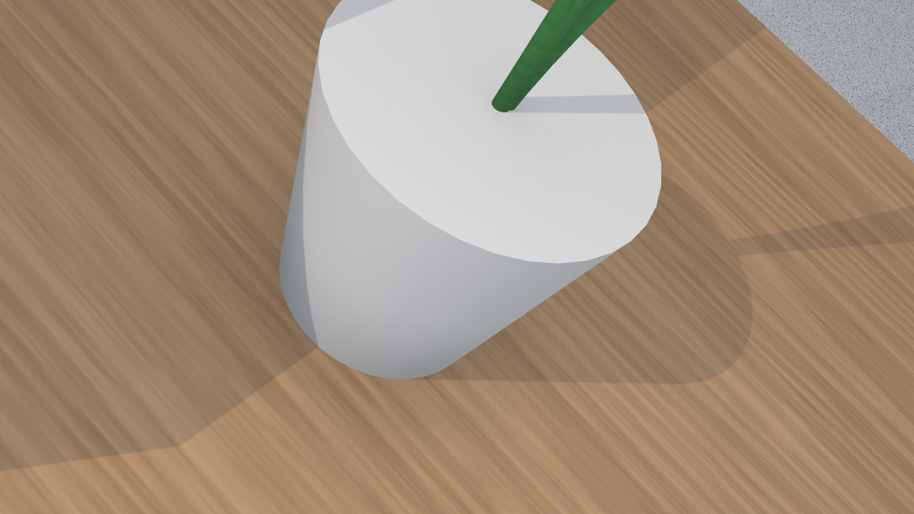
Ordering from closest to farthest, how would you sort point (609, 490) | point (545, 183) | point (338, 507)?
point (545, 183)
point (338, 507)
point (609, 490)

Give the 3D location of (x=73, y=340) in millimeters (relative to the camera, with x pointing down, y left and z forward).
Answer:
(20, 91, 242)

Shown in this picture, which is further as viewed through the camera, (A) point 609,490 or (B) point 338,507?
(A) point 609,490

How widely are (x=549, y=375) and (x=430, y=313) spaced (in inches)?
2.88

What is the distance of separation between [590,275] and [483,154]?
4.49 inches

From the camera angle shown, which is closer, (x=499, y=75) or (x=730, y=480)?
(x=499, y=75)

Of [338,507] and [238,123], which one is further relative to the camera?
[238,123]

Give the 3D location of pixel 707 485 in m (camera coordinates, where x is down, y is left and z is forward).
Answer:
(0.066, -0.073, 0.296)

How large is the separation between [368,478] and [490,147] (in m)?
0.090

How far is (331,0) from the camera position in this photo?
34.8cm

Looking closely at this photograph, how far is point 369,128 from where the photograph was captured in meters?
0.211

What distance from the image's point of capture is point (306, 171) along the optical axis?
232 mm

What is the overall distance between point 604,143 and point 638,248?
0.353 ft

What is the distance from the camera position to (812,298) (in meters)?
0.364

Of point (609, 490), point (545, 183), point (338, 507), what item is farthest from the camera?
point (609, 490)

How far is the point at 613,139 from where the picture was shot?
24.2 cm

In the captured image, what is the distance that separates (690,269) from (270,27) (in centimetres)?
16.1

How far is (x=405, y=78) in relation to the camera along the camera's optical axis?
224mm

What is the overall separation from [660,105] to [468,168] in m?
0.196

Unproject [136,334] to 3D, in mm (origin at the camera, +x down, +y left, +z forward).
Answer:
(19, 79, 249)

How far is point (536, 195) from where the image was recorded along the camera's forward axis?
22.0 cm

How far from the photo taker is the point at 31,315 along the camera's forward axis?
0.241 m

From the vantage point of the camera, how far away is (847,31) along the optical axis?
244.4 centimetres
